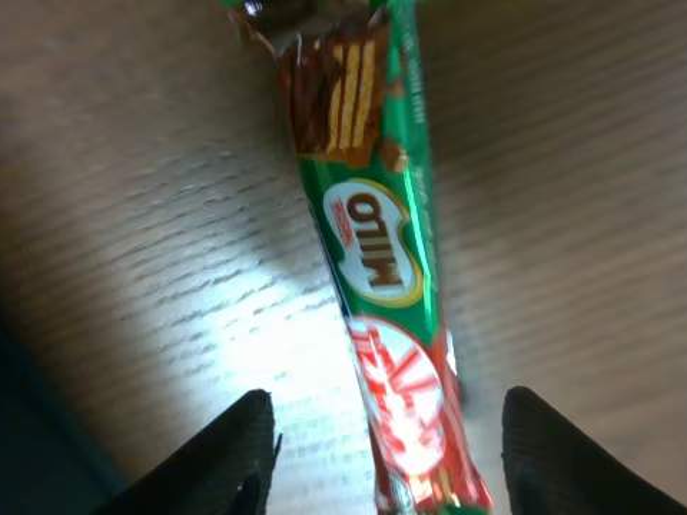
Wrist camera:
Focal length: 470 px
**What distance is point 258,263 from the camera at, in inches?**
5 in

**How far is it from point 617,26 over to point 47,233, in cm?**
14 cm

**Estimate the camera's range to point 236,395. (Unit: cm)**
13 cm

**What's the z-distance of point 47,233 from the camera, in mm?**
116 mm

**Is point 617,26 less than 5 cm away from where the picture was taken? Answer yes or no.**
No

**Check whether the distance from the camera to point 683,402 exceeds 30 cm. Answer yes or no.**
No

